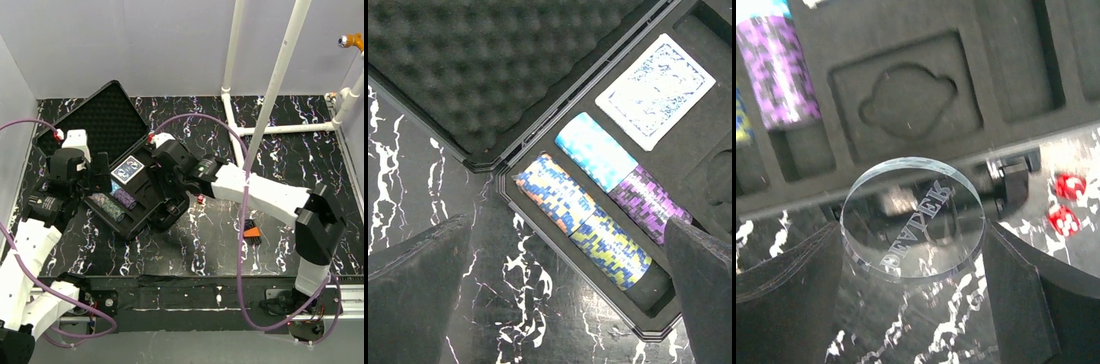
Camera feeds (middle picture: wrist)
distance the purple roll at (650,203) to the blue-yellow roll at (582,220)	0.06 meters.
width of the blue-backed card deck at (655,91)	0.09 meters.
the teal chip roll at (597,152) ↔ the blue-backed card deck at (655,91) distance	0.08 meters.
